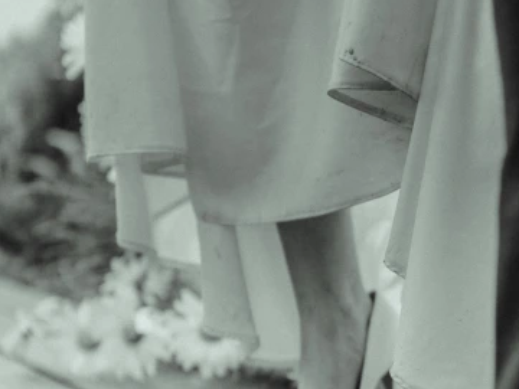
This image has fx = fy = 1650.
<question>What's the camera depth reading for the point at 428,25?</question>
<answer>1.34 m.</answer>
<question>Distance of the flower cluster from camera < 1 m? True or false?</question>
<answer>False.</answer>
<question>Need depth of the point at 247,52 from the camera.</question>
<answer>1.52 m.</answer>
<question>From where this photo was taken, how far away is the point at 329,268?</question>
<answer>1.58 m.</answer>
